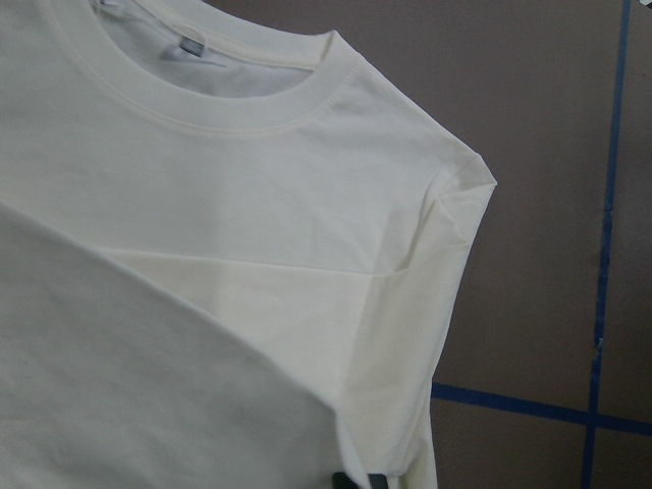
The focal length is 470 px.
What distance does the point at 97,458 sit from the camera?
21.8cm

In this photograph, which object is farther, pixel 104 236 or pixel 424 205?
pixel 424 205

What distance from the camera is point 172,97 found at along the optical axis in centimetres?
28.5

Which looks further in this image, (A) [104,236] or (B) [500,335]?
(B) [500,335]

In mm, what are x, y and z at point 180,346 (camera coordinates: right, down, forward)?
(-69, 47, 224)

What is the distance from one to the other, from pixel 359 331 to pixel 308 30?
0.685 feet

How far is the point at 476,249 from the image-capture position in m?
0.354

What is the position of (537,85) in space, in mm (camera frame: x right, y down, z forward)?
(179, -138, 401)

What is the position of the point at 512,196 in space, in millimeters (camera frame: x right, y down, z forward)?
(147, -40, 374)

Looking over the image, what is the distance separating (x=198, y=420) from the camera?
8.48 inches

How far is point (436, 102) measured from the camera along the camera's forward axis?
360 mm

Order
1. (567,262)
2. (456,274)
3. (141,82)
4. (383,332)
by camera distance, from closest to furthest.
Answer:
(141,82)
(383,332)
(456,274)
(567,262)

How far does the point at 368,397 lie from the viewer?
0.956ft

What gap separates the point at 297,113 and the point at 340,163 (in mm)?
43

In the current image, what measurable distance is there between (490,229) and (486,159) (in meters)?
0.056

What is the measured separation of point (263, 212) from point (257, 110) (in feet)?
0.220

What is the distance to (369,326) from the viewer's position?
0.311m

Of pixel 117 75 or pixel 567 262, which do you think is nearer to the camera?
pixel 117 75

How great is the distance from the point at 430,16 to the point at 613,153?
0.208 m

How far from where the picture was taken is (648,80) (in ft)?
1.503

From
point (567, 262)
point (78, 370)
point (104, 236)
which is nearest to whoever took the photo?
point (78, 370)

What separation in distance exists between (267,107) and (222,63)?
0.039 metres

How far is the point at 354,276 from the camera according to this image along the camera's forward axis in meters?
0.314
